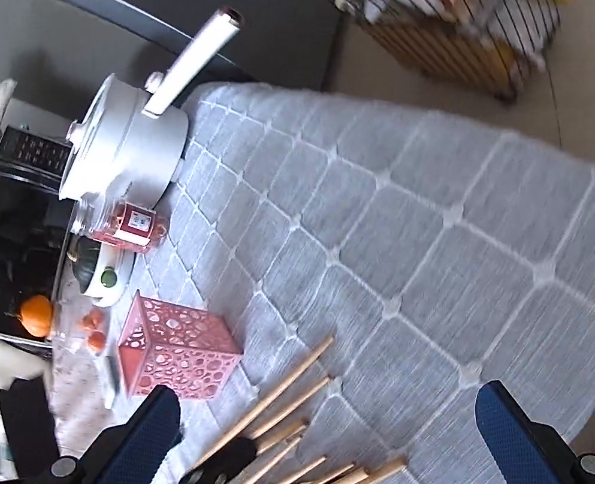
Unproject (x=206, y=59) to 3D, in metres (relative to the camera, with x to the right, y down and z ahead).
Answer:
(-0.136, -0.268, 0.484)

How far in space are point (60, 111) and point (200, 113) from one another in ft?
2.165

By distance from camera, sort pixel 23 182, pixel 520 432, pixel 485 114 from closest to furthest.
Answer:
pixel 520 432 < pixel 485 114 < pixel 23 182

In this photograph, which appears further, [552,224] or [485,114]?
[485,114]

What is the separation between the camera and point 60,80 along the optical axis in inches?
29.48

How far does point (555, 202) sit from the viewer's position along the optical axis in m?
0.173

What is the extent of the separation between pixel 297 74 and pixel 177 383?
2.338ft

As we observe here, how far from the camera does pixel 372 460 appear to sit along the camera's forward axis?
0.207 m

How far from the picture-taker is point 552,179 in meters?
0.178

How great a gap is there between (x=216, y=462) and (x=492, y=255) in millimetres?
196

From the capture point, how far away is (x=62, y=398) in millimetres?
711

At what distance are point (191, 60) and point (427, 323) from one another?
47.3cm

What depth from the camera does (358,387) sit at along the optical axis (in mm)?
235

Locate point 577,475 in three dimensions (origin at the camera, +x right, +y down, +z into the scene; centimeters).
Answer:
(6.0, 4.9, 5.0)

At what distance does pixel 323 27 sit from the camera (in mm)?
862

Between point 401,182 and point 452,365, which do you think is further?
point 401,182

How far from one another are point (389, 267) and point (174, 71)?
0.443m

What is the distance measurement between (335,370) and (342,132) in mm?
207

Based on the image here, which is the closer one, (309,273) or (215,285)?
(309,273)

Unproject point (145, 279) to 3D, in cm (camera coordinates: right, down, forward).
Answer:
(-25.8, 5.8, 58.6)

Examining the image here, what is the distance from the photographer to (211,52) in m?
0.472

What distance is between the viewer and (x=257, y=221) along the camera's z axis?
0.391 meters

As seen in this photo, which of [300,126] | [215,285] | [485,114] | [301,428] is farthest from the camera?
[485,114]
